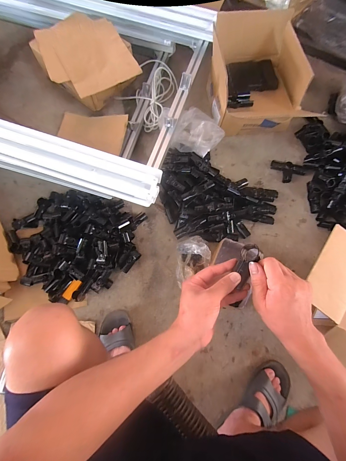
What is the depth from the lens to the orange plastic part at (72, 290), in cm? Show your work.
Edges: (80, 280), (66, 303)
True size parallel to the image plane: about 8.5 cm
Size in pixels = sqrt((80 - 66)^2 + (303 - 280)^2) = 27 px
Focal length: about 220 px
Distance from the camera = focal length * true size / size in pixels = 220 * 8.5 / 27 = 69.3 cm
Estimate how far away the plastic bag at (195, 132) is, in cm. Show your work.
Edges: (159, 128), (222, 129)
True size parallel to the image plane: about 24.7 cm
Size in pixels = sqrt((222 - 159)^2 + (129 - 128)^2) = 63 px
Distance from the camera = focal length * true size / size in pixels = 220 * 24.7 / 63 = 86.3 cm
